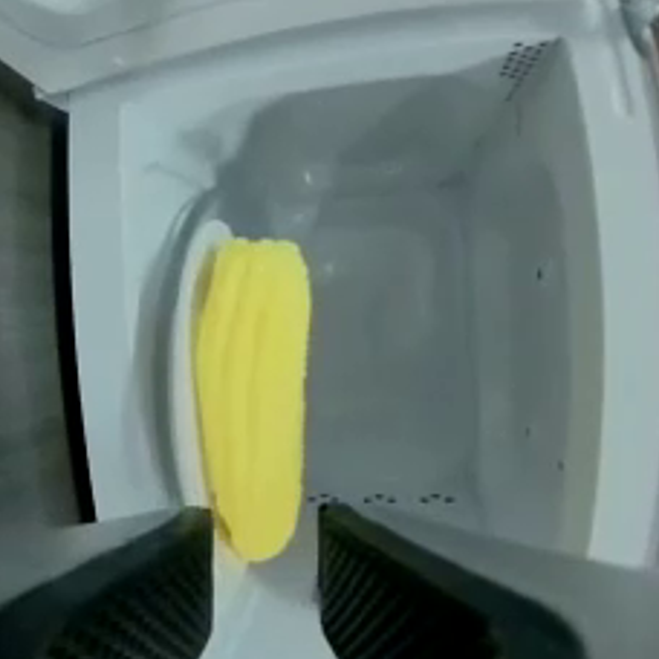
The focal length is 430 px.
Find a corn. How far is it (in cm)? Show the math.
Pixel: (250, 394)
Edges: (195, 400), (304, 400)
Size in pixels = 304 - 195 = 109 px
Real size ~ 5.0 cm
Distance from the camera = focal length * real size / size in pixels = 430 * 5.0 / 109 = 19.7 cm
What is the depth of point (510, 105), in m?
0.185
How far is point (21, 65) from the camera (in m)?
0.138
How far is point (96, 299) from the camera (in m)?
0.163
